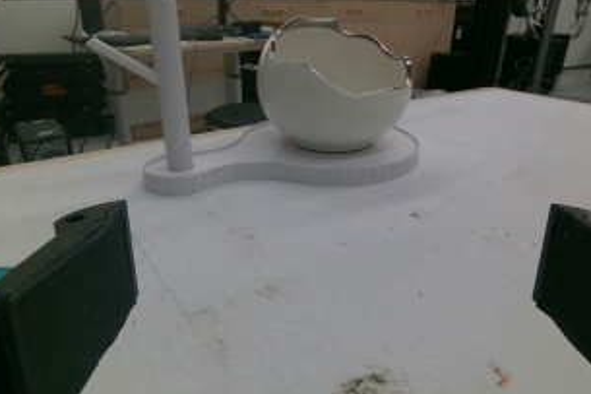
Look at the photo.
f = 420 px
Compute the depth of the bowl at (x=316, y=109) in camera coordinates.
12.9 in
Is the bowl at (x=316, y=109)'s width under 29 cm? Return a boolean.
true
